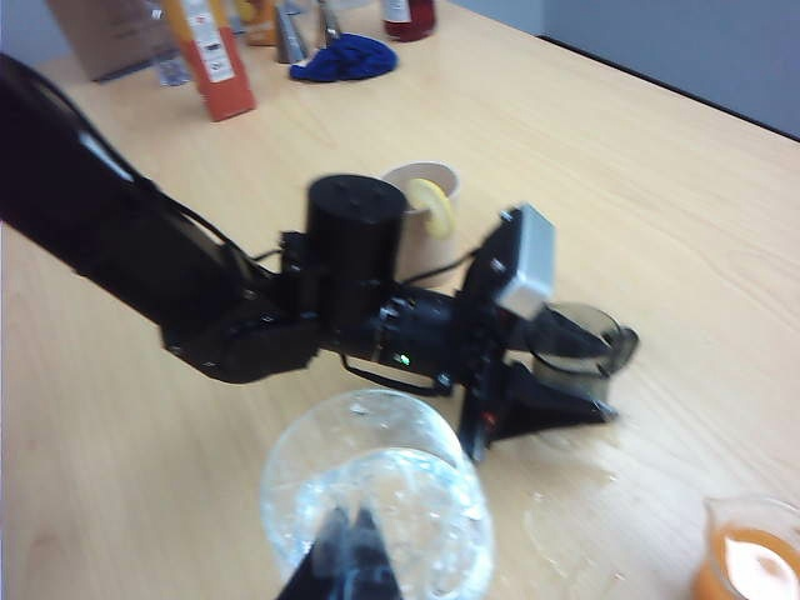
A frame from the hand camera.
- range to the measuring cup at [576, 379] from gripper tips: 11.1 in
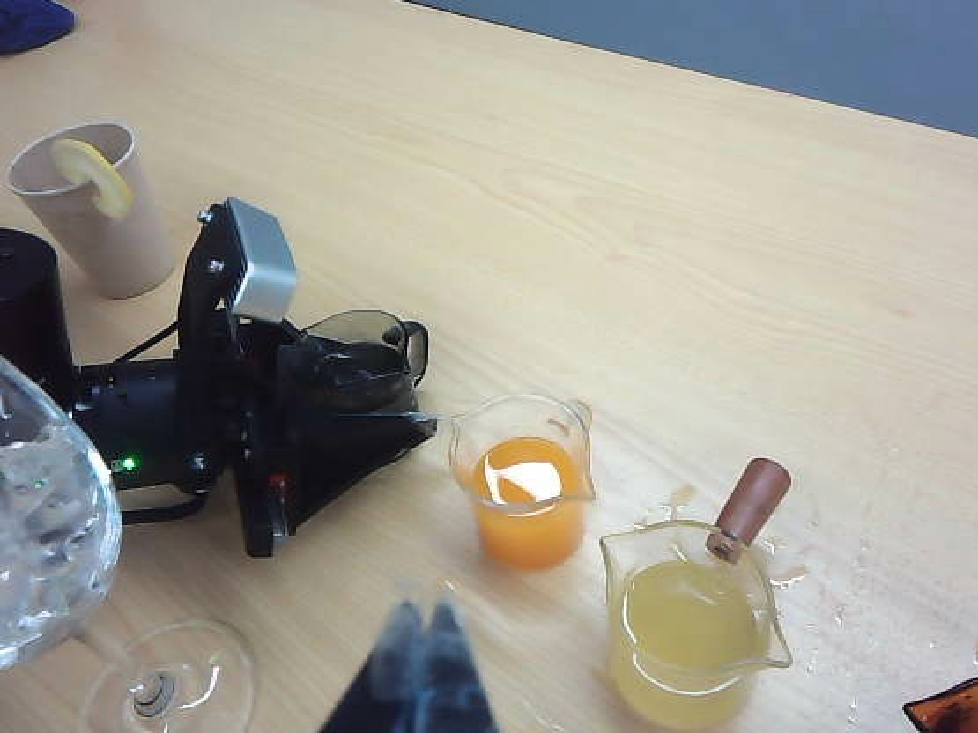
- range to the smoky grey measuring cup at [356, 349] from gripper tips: 12.6 in
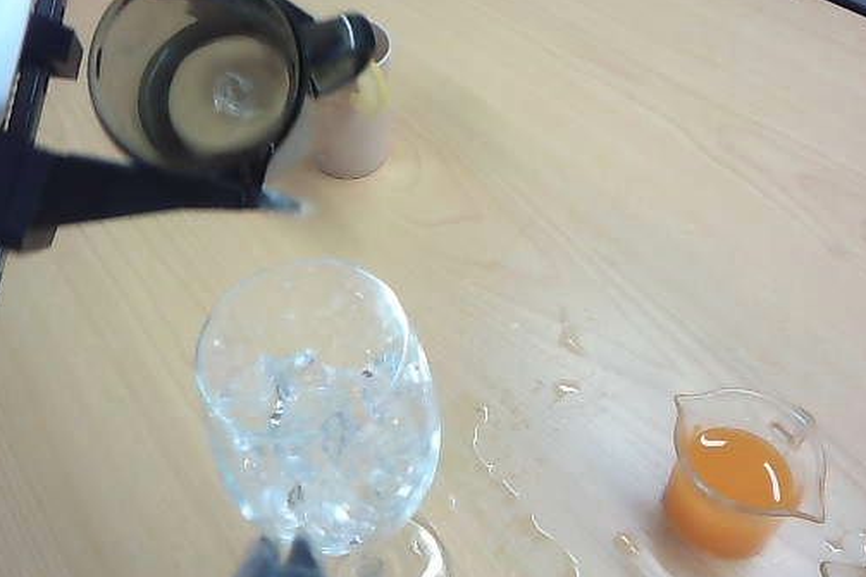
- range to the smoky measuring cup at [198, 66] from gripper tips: 6.4 in
